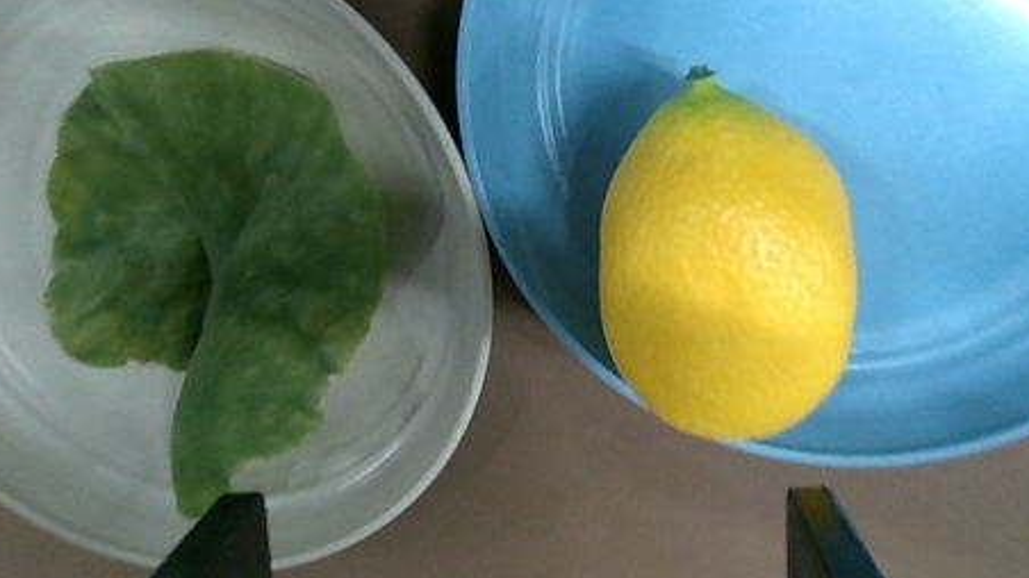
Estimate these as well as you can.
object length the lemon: 3.2 inches
